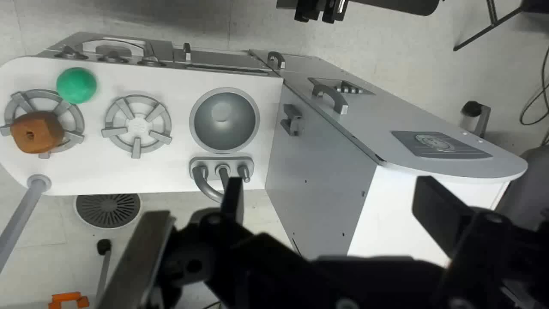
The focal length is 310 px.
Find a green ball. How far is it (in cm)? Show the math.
Position in the image: (77, 84)
Edge pixels: (63, 98), (89, 71)
Apparent size = sqrt((89 - 63)^2 + (98 - 71)^2) = 37 px
Real size: about 6.5 cm
Distance = focal length * real size / apparent size = 310 * 6.5 / 37 = 54.5 cm
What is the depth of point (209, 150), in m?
0.727
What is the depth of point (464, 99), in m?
1.433
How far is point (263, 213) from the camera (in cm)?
139.5
